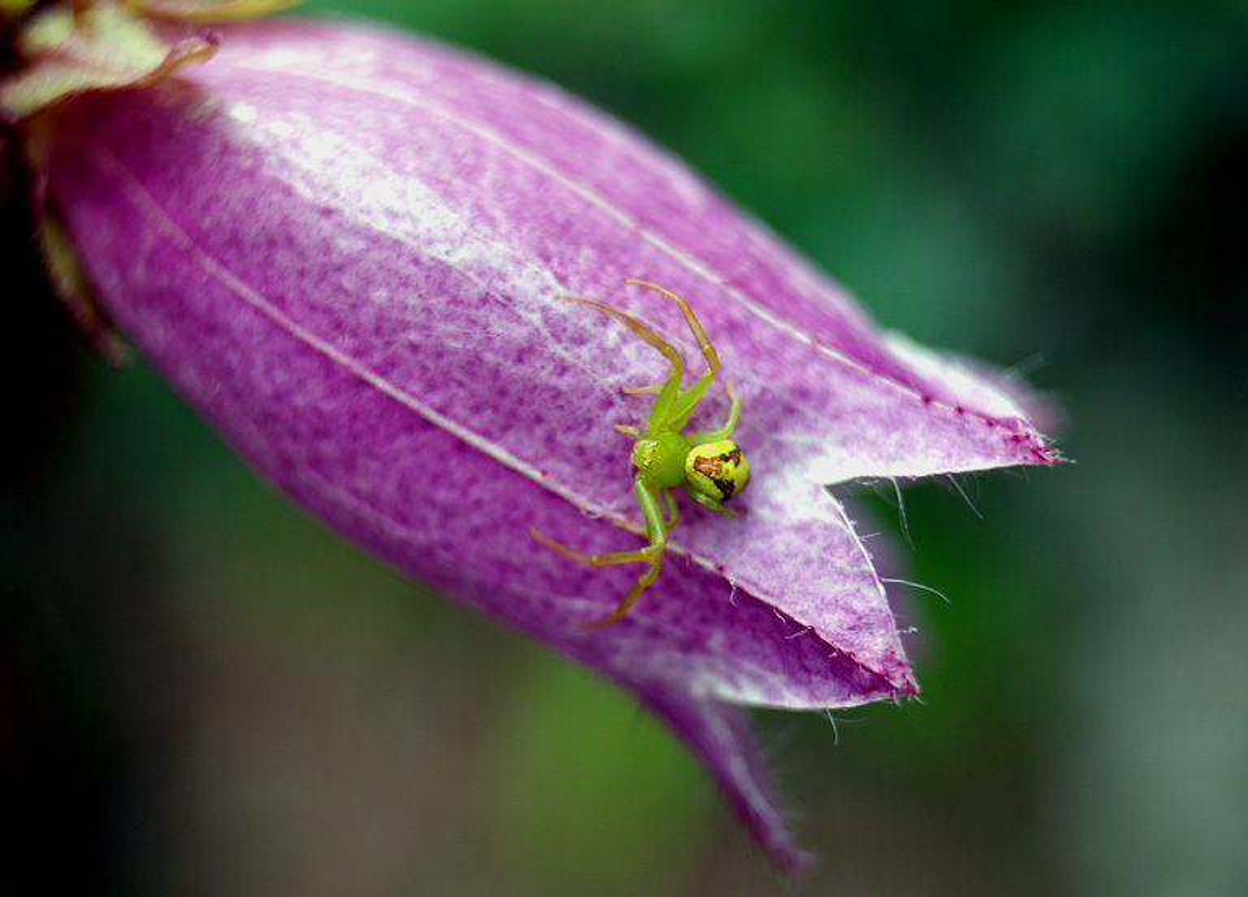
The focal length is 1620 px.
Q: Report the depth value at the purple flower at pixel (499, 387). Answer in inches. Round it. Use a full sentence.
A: The estimated depth of the purple flower at pixel (499, 387) from the camera is 3 inches.
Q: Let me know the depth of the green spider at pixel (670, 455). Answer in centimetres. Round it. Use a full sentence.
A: The range from the camera to the green spider at pixel (670, 455) is 8 centimetres.
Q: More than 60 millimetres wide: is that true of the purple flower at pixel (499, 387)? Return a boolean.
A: False
